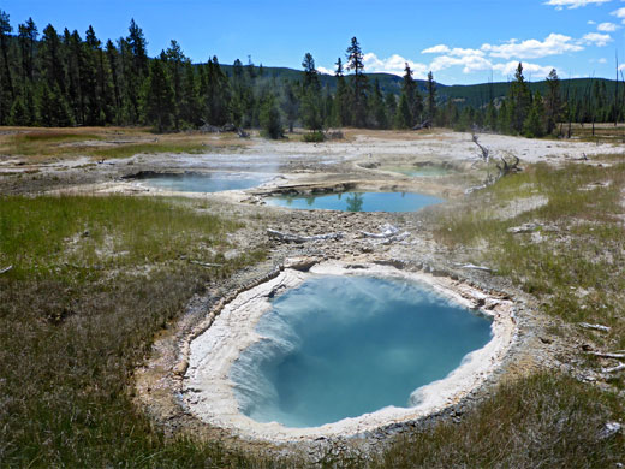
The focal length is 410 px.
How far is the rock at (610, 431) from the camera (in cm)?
394.0
